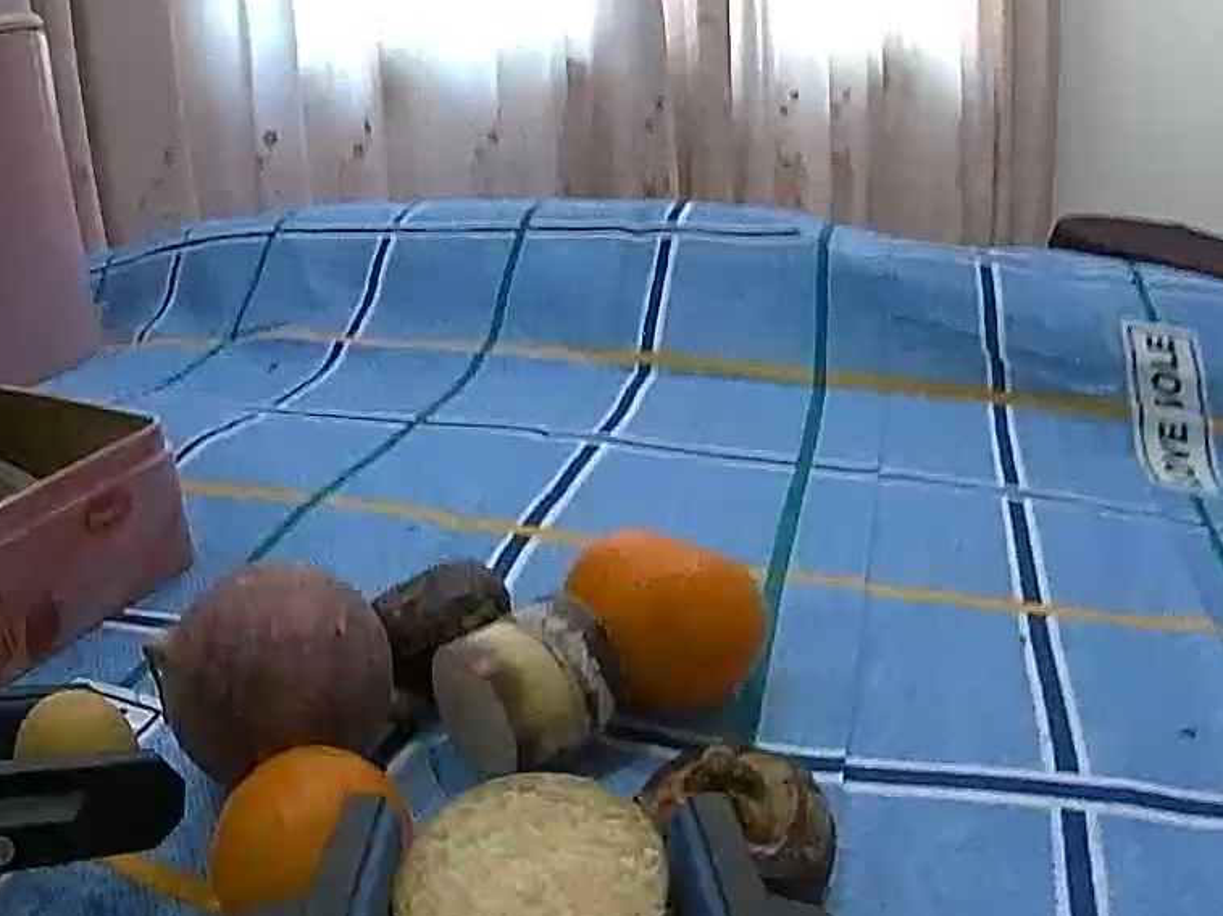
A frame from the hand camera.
Input: Does the orange at (x=681, y=608) measure wider than 20 millimetres across?
Output: Yes
Input: How far is the orange at (x=681, y=608) from me, looking through this camera (millimeters)?
Output: 212
